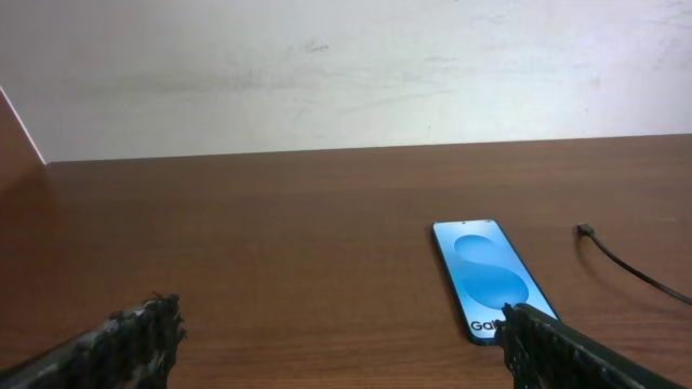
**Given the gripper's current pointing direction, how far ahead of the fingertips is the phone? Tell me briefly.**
Roughly 7in ahead of the tips.

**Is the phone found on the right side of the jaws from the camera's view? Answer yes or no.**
Yes

